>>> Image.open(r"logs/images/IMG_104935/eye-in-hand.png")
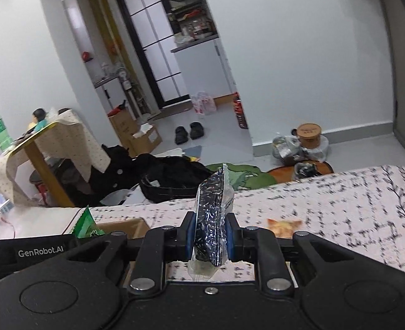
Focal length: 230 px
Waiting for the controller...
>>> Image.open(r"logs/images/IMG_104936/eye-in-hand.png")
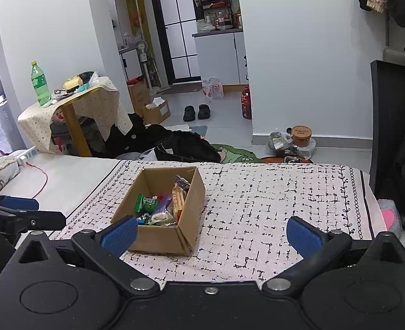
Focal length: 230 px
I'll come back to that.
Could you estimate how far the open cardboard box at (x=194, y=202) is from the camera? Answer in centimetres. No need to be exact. 50 cm
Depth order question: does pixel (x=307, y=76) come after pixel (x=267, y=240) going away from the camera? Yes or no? yes
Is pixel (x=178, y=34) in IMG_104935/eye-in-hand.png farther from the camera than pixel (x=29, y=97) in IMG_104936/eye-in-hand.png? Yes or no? yes
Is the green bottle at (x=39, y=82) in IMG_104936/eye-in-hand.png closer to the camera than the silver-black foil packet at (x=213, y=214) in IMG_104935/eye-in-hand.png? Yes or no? no
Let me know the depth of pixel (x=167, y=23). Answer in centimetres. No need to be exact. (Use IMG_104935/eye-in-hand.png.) 257 cm
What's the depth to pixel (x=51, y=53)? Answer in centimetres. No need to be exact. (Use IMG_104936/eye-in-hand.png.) 146 cm
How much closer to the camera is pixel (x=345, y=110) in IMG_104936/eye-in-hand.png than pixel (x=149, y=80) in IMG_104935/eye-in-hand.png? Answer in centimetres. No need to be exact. 179 cm
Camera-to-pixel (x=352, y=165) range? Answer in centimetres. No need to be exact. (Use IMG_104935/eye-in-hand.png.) 100 cm
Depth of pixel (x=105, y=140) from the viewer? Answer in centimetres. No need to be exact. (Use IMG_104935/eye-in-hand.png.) 175 cm
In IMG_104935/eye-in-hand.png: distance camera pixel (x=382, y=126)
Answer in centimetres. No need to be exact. 104 cm
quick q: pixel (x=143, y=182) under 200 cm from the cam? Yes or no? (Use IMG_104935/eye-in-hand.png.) yes
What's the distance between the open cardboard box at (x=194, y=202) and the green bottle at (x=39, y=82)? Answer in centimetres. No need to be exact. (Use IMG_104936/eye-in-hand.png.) 104 cm
